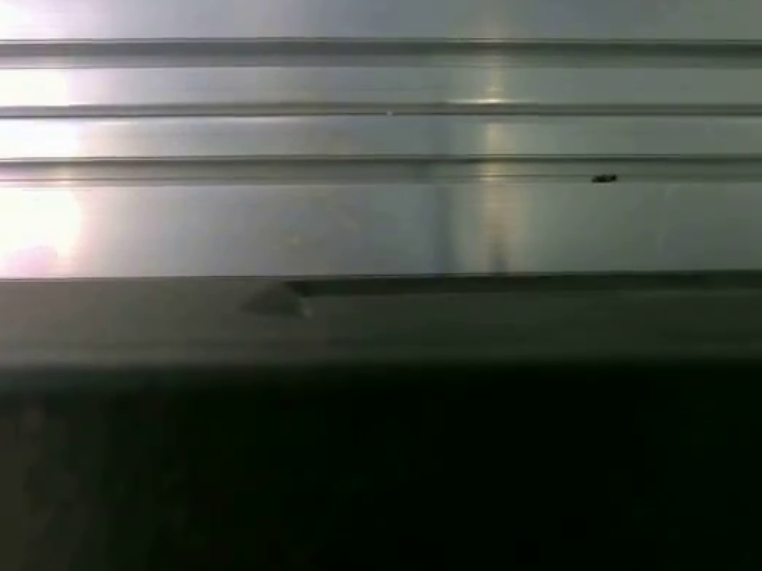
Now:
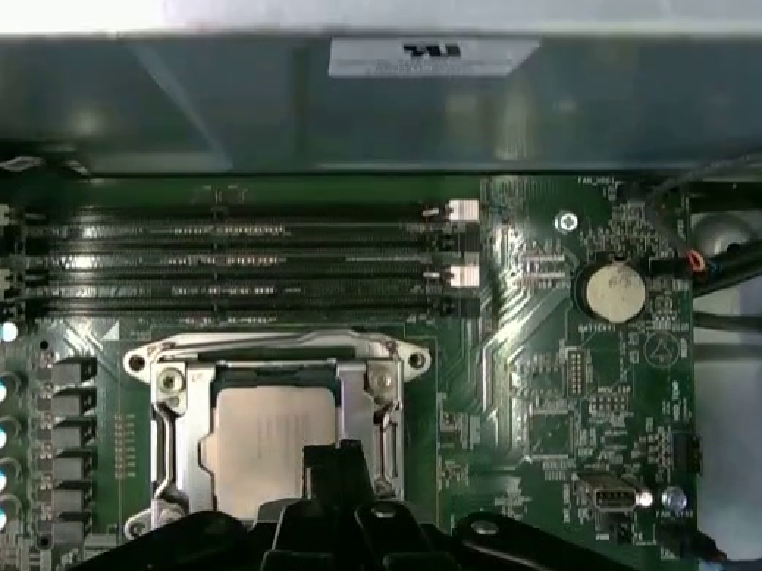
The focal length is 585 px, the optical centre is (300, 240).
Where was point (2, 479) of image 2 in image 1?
out of view
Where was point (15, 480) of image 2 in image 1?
out of view
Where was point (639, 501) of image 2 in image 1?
out of view
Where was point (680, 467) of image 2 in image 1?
out of view
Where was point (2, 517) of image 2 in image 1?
out of view
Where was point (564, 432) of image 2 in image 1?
out of view
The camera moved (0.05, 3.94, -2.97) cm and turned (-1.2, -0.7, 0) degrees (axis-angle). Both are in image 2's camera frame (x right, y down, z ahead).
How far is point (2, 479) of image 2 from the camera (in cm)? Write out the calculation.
Match in image 1: out of view, so can't triangulate
Depth ~ 18.6 cm
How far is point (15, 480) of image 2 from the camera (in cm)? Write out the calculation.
Match in image 1: out of view, so can't triangulate
Depth ~ 19.3 cm
